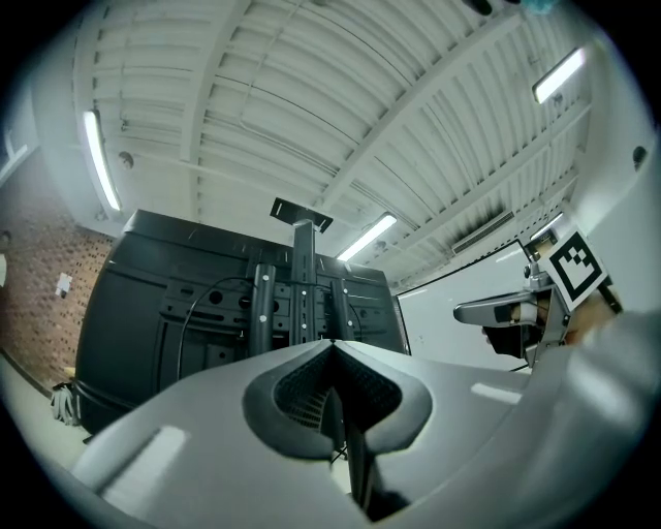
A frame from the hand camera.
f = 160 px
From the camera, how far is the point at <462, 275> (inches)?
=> Approximately 41.4 in.
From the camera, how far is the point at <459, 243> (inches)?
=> Approximately 100.6 in.
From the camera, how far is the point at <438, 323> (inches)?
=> Approximately 42.7 in.
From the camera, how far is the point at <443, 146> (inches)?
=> Approximately 47.9 in.
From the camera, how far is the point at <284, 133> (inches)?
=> Approximately 44.0 in.
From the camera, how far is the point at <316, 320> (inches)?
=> Approximately 15.6 in.
